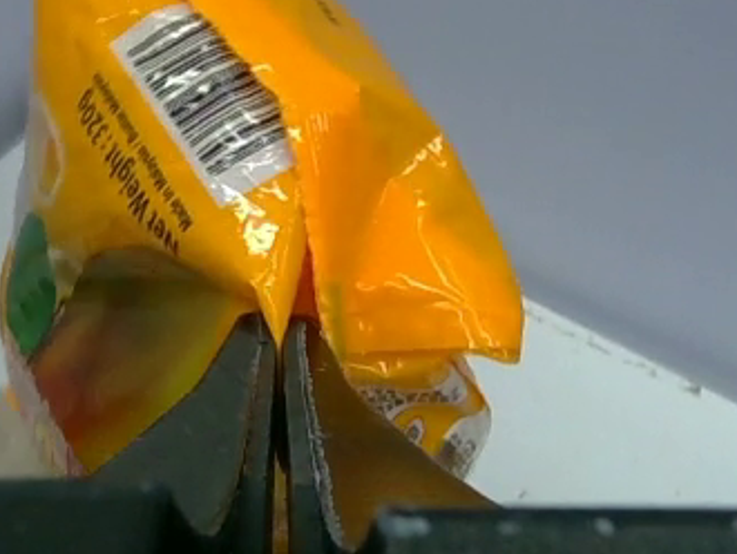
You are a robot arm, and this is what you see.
<question>So how far away from us is the point at (530, 472) in this picture, in mm? Answer in JSON.</question>
<answer>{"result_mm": 717}</answer>
<question>Which is at less depth: the packet @ (226, 148) or the point at (324, 392)? Answer in JSON.</question>
<answer>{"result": "point at (324, 392)"}</answer>
